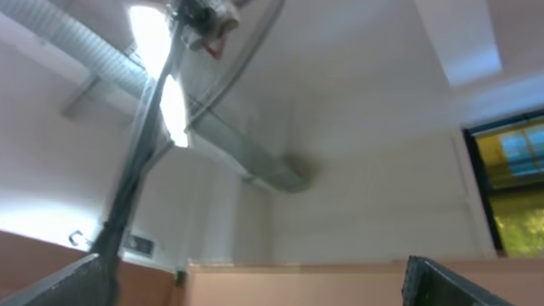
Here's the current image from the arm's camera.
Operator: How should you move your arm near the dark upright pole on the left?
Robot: Slowly, without bumping it
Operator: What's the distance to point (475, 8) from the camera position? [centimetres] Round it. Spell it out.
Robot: One hundred sixty-five centimetres.
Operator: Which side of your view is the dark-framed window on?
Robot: The right side
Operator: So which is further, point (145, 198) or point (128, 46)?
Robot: Point (145, 198).
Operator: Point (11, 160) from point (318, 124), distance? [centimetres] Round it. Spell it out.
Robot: Two hundred forty centimetres.
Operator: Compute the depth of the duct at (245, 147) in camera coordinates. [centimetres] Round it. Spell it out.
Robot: Two hundred sixty-seven centimetres.
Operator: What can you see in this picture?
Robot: I'm looking up in a room with white walls, a long round duct, a bright light, a blurry dark pole on the left and part of a window on the right, with dark gripper tips at the bottom.
